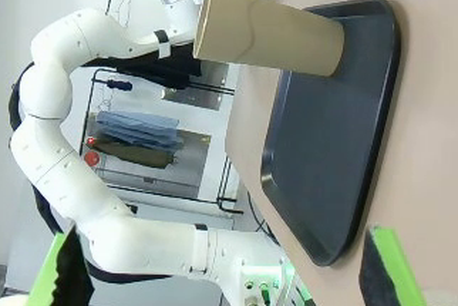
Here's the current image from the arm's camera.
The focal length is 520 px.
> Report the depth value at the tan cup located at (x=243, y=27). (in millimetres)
Its depth is about 531 millimetres.
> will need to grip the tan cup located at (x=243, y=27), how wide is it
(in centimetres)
6.9 centimetres, roughly.
